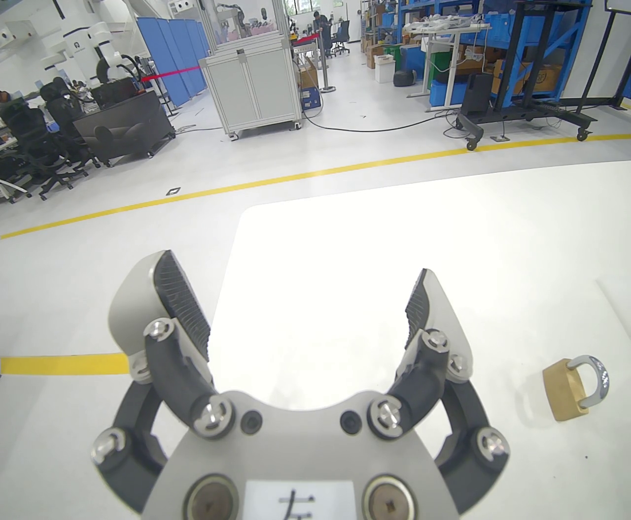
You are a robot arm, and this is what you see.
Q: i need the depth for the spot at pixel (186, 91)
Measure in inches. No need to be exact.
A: Approx. 229 in
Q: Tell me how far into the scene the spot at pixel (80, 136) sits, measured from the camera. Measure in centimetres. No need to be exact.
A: Approx. 308 cm
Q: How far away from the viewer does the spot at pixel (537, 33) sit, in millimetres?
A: Approx. 1625 mm
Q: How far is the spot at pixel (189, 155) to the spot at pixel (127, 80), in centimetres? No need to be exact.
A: Approx. 139 cm
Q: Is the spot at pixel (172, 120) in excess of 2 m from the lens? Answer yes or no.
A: Yes
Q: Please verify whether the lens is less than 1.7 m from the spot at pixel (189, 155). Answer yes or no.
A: No
